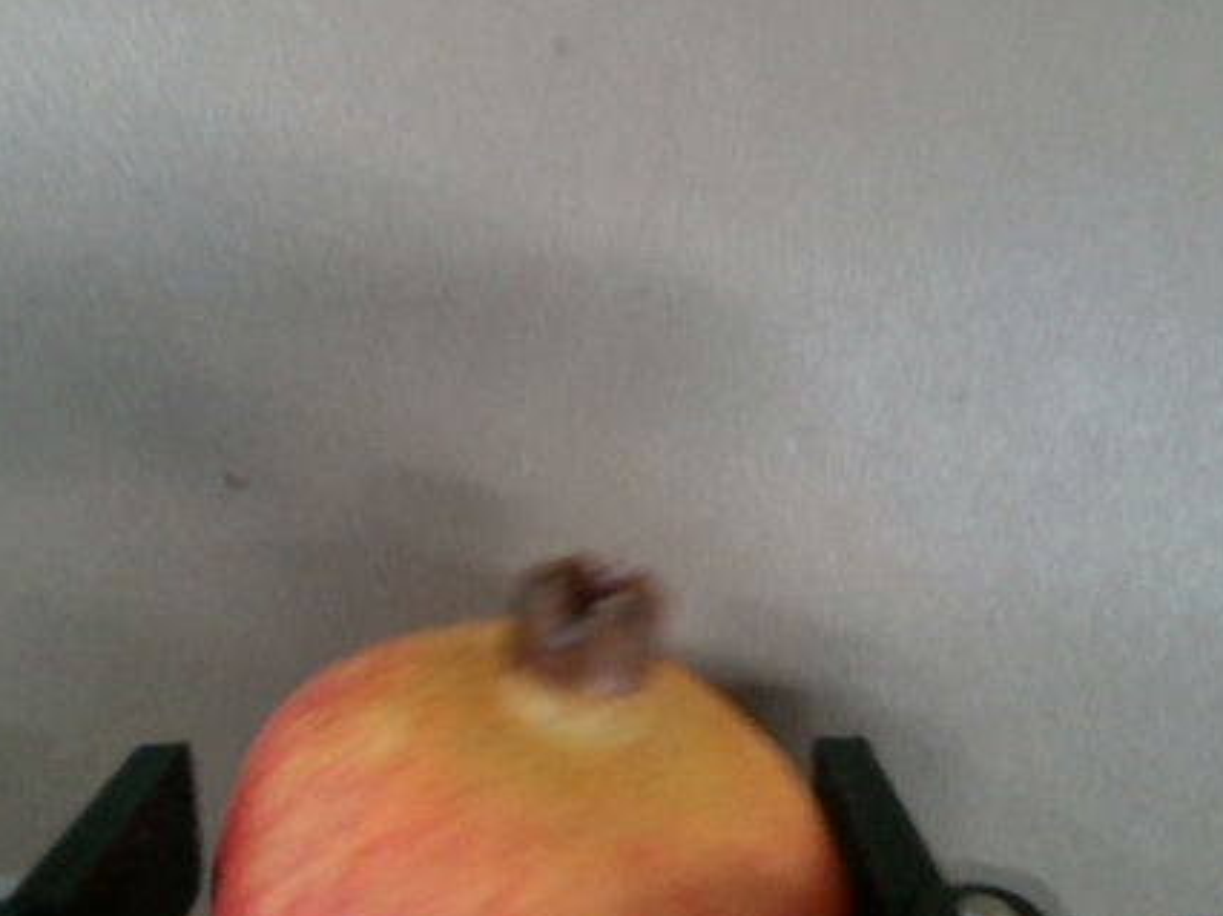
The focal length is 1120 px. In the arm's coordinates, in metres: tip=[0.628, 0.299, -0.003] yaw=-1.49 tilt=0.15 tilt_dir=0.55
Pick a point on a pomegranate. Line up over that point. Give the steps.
Pomegranate: pixel (532, 880)
Where the gripper would land: (504, 770)
Error right in the image ≈ 0.011 m
Error up in the image ≈ 0.008 m, after correcting for the viewing angle (in raw pixels, the point is below the landing spot)
Image right, in the arm's axes = (cos(yaw), sin(yaw)) = (cos(-1.49), sin(-1.49)) = (0.081, -0.997)
Image up, in the arm's axes = (-sin(yaw), cos(yaw)) = (0.997, 0.081)
Move = error right × image right + error up × image up = 0.011 × (0.081, -0.997) + 0.008 × (0.997, 0.081) = (0.009, -0.010) m
Goal = tip + move = (0.628, 0.299) + (0.009, -0.010) = (0.637, 0.289) m
Distance to move = √(0.009² + (-0.010)²) = 0.013 m
Lined up before moving (within 0.02 m)? 0.013 < 0.02, so yes
